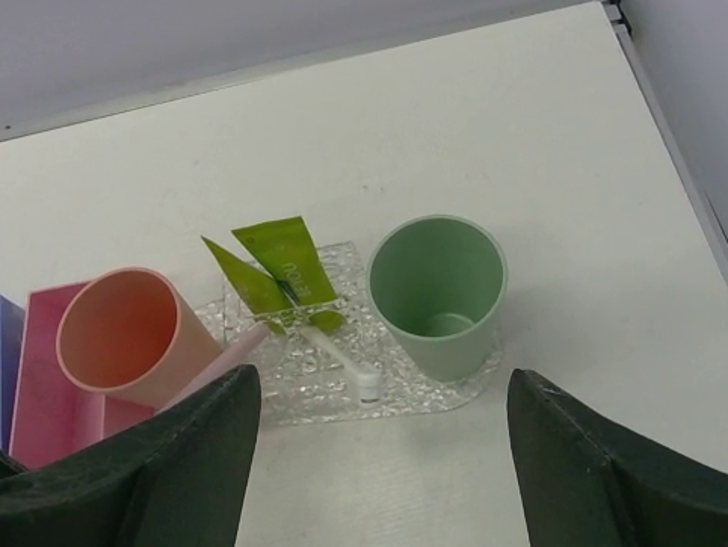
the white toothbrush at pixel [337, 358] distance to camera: 487 mm.
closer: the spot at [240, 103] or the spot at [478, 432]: The spot at [478, 432].
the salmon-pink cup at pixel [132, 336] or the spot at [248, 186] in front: The salmon-pink cup at pixel [132, 336].
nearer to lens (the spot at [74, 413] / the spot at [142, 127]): The spot at [74, 413].
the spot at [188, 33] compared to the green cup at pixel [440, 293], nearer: The green cup at pixel [440, 293].
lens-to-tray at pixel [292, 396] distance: 486 mm.
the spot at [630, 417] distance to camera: 429 mm.
